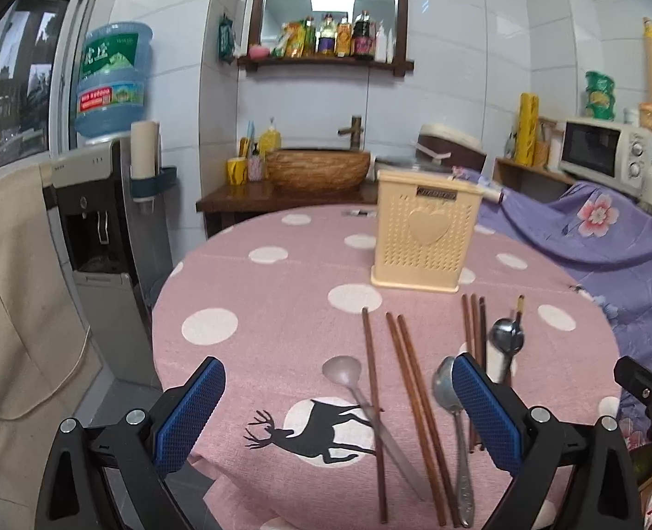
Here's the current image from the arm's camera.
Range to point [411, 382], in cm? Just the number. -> 23.9
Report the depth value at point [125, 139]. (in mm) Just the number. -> 598
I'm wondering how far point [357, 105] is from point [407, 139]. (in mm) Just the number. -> 280
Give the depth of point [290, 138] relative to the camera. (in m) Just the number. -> 1.195
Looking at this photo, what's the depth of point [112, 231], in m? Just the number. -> 0.672
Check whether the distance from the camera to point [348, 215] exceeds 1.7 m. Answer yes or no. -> no
